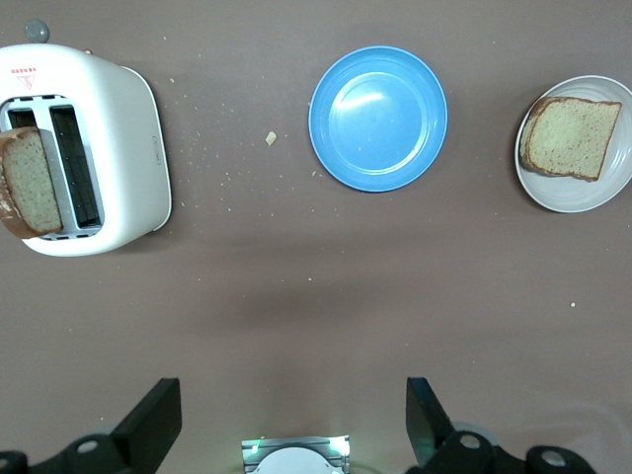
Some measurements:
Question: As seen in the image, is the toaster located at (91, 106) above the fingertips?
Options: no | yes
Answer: yes

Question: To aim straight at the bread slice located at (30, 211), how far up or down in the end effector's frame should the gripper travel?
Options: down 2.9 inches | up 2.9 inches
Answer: up 2.9 inches

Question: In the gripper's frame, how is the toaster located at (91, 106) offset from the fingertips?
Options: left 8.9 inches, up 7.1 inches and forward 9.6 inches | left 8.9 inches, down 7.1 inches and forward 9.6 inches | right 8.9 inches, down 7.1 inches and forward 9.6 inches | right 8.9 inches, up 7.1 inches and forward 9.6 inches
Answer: left 8.9 inches, up 7.1 inches and forward 9.6 inches

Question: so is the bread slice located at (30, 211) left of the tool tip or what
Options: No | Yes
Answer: Yes

